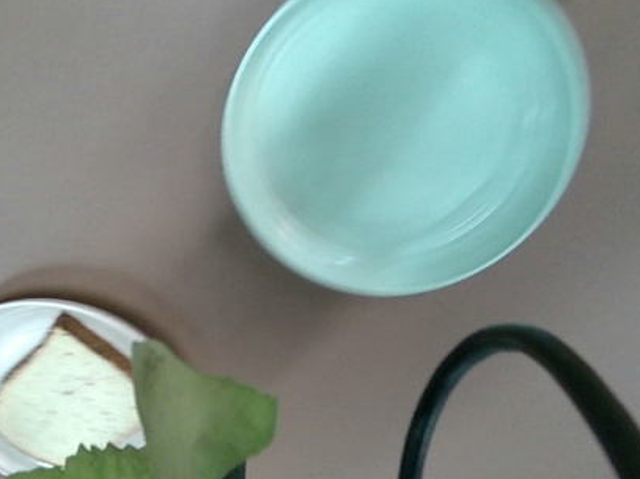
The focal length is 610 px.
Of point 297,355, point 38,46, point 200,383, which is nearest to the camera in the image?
point 200,383

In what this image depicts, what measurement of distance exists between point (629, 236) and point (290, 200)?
0.219 metres

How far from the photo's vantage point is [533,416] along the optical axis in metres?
0.484

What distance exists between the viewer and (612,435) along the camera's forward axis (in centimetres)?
14.9

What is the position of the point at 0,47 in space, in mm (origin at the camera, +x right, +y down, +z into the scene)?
(-188, -114, 341)

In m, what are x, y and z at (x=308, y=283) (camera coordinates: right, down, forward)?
(-0.008, 0.031, 0.422)

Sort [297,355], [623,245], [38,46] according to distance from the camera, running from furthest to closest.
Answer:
[297,355]
[623,245]
[38,46]

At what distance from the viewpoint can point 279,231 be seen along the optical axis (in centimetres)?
38.0

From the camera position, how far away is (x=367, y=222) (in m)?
0.395

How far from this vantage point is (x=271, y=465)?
505mm

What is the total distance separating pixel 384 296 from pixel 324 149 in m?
0.102

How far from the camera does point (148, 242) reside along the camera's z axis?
0.404m

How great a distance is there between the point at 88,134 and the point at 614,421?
1.054ft

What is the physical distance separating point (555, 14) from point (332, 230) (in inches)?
6.76

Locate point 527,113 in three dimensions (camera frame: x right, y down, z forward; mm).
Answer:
(117, -71, 363)

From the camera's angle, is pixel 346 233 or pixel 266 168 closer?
pixel 266 168

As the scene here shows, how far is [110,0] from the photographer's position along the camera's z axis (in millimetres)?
333

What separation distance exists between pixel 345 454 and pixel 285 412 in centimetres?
6.7

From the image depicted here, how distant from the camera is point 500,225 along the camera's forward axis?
38.8 centimetres

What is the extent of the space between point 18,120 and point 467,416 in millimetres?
388

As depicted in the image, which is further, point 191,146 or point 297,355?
point 297,355

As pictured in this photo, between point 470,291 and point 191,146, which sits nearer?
point 191,146

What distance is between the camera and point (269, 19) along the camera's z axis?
34.1 cm
